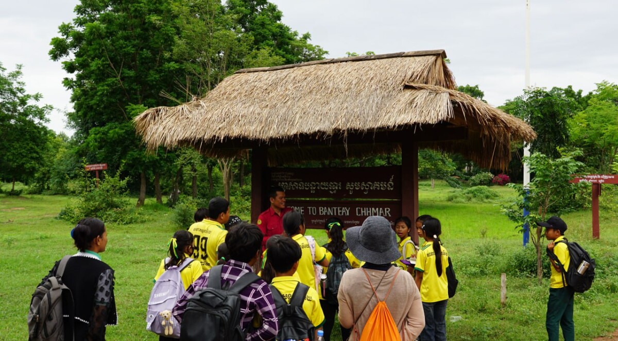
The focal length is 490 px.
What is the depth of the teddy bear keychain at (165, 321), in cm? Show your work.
Opposite edges: (164, 309), (169, 335)
Actual span ~ 20.0 cm
Span in pixels = sqrt((169 - 164)**2 + (335 - 309)**2) = 26 px
Distance = focal length * actual span / span in pixels = 490 * 20.0 / 26 = 376.9 cm
